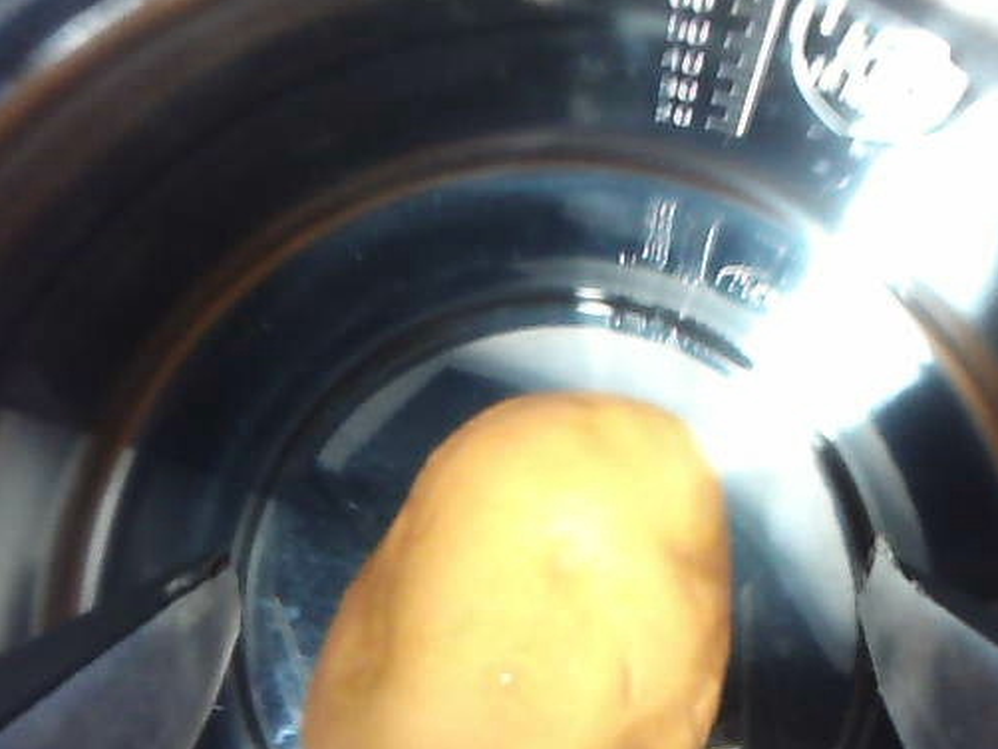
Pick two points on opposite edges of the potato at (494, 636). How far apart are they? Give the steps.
Physical size ≈ 6.0 cm
Endpoints: (329, 636), (728, 636)
Size in pixels = 728 - 329 = 399 px
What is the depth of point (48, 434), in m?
0.15
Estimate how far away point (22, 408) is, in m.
0.14
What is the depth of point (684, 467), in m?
0.14
